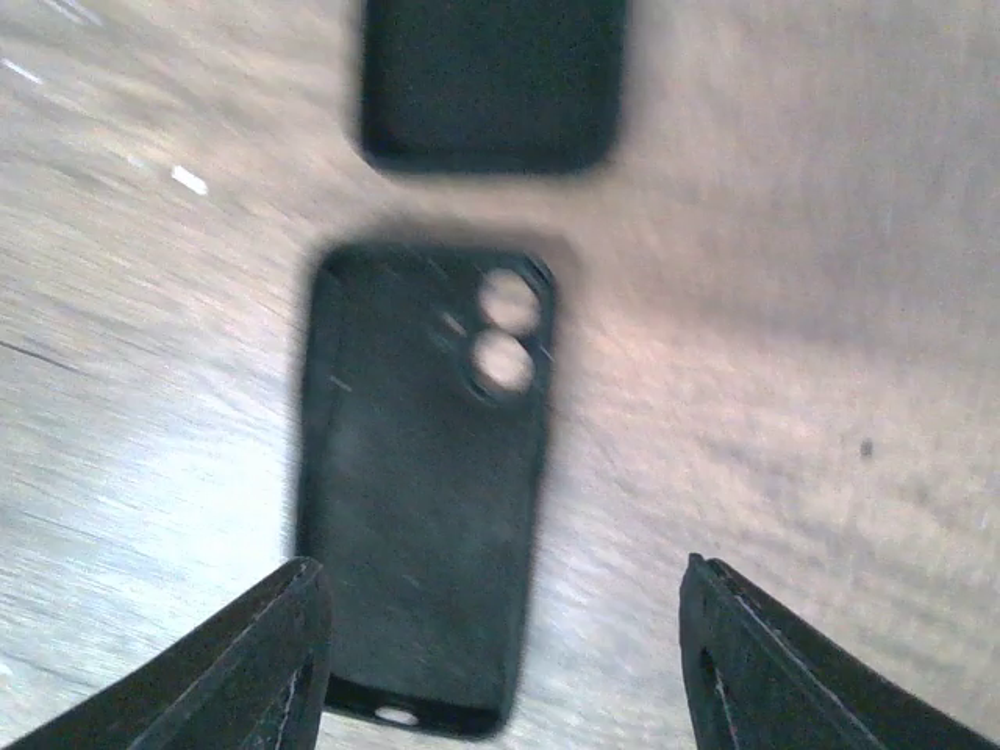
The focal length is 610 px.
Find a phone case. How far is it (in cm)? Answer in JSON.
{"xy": [474, 85], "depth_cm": 17.0}
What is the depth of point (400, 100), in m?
0.17
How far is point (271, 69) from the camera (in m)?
0.19
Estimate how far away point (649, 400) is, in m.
0.18
